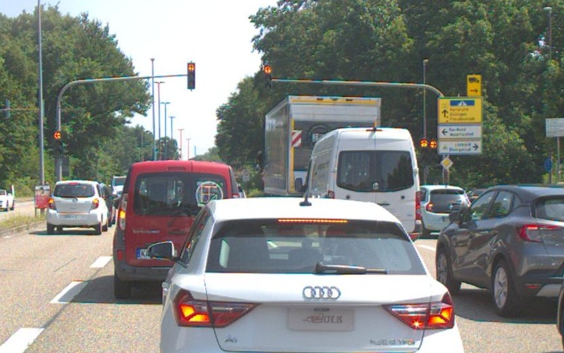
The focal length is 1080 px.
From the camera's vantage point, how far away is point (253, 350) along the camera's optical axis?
5.73 meters

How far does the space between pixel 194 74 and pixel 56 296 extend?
3479 cm

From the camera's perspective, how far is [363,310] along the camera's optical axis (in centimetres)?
578

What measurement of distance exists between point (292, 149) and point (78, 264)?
11.5m

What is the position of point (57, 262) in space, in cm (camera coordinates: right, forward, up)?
(-431, 2052, -157)

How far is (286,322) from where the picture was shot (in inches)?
227

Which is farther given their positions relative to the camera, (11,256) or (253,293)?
(11,256)

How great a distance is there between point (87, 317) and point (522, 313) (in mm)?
5191

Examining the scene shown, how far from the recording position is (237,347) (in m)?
5.69

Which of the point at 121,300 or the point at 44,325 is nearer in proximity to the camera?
the point at 44,325

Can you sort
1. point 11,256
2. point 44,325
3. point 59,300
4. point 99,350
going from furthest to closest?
point 11,256, point 59,300, point 44,325, point 99,350

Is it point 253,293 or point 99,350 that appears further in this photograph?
point 99,350

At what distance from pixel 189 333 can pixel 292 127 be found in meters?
24.3

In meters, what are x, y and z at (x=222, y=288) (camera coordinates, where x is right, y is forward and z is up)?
(-0.32, 5.73, -0.56)

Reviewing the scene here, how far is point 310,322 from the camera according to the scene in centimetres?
570

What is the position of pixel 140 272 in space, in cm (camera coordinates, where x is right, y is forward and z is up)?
(-181, 1376, -117)

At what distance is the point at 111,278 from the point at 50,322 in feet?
17.6

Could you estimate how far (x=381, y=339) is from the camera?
5.77 m

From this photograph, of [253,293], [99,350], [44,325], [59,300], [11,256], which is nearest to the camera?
[253,293]

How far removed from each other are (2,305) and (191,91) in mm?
36067

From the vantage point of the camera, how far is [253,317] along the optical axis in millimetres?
5766

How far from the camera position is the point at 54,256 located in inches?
872

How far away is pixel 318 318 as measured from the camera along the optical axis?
582 centimetres
